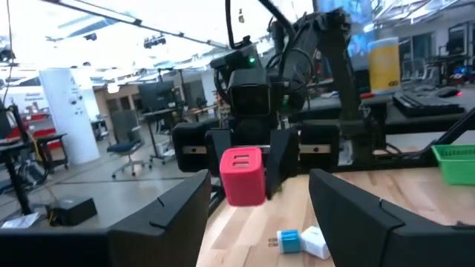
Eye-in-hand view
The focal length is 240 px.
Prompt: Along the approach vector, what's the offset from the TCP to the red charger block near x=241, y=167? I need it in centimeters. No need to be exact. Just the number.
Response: 6

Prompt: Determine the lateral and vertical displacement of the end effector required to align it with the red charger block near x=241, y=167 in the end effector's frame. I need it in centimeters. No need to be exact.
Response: 1 to the left; 3 down

